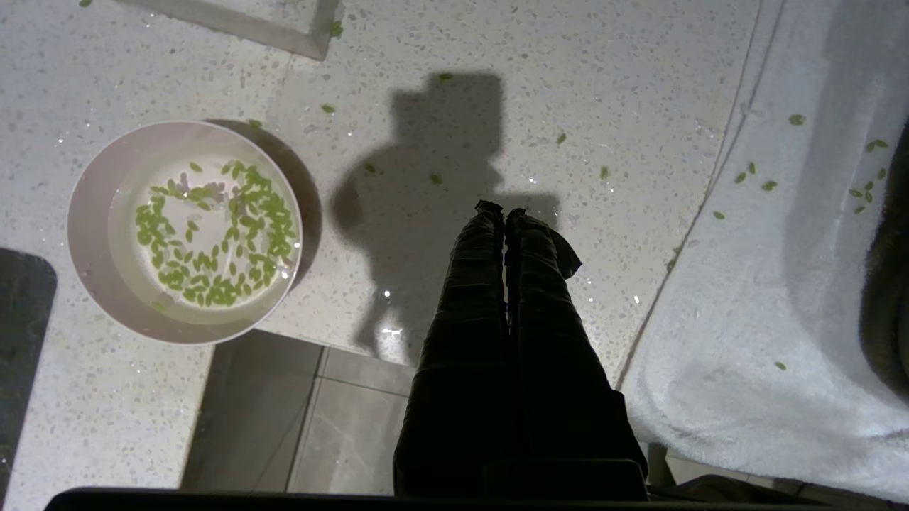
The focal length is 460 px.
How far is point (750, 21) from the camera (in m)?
0.327
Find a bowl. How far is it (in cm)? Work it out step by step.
Pixel: (184, 228)
Edge pixels: (185, 121), (185, 343)
Size in pixels = 343 - 121 = 222 px
True size: about 12.9 cm
Distance from the camera = focal length * true size / size in pixels = 460 * 12.9 / 222 = 26.7 cm
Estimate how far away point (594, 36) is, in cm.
32.5
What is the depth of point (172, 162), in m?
0.281
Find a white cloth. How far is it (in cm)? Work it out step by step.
Pixel: (758, 304)
Edge pixels: (764, 60), (764, 475)
Size in pixels = 475 - 60 = 415 px
True size: about 30.4 cm
Distance from the camera = focal length * true size / size in pixels = 460 * 30.4 / 415 = 33.7 cm
